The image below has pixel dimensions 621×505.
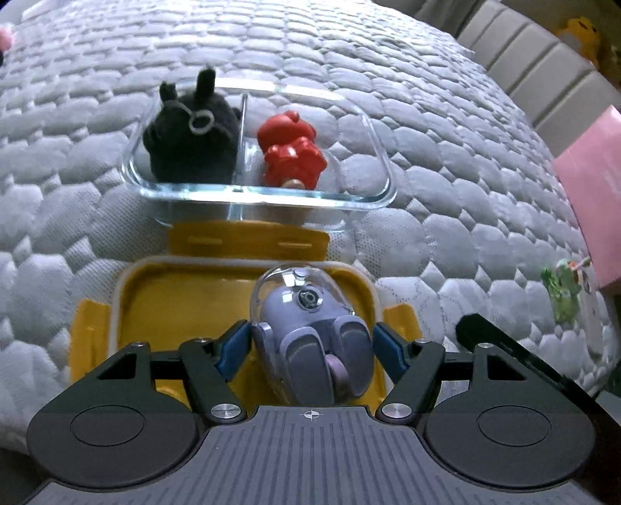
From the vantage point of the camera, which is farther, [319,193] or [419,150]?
[419,150]

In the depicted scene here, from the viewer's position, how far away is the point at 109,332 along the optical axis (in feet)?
0.472

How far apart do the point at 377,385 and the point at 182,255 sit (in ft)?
0.508

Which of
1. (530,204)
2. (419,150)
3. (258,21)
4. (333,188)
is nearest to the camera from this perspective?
(333,188)

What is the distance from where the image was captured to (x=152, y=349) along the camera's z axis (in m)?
0.151

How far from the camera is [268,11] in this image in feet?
1.525

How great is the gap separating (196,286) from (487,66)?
1.255 m

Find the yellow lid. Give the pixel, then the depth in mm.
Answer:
(186, 311), 168 mm

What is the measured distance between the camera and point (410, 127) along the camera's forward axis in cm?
34.1

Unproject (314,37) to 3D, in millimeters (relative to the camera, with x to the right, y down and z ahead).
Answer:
(8, -406, 428)

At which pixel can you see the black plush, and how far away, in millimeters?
[190, 136], 162 millimeters

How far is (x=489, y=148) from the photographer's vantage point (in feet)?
1.302

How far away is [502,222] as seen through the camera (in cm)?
30.8

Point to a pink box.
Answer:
(593, 186)

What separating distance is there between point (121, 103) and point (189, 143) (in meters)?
0.181

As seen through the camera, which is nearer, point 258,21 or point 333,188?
point 333,188

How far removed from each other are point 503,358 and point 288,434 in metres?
0.074

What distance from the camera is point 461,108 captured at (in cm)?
45.0

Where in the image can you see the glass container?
(378, 162)

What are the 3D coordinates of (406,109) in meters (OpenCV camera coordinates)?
(0.138, -0.208, 0.360)

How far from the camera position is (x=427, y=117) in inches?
14.57

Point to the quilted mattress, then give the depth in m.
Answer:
[427,128], 0.351 m

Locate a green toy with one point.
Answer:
[565,286]
